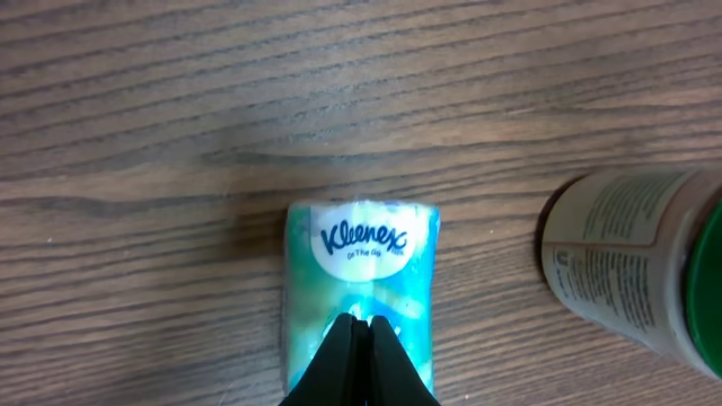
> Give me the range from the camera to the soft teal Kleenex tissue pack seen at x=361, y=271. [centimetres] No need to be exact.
About 11 centimetres
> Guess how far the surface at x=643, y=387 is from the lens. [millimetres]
About 178 millimetres
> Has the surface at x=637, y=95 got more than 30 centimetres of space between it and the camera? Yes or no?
No
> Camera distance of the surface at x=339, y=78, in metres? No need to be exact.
About 0.14 metres
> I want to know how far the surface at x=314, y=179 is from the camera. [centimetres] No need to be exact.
About 14 centimetres
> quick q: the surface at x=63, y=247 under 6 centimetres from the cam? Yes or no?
No
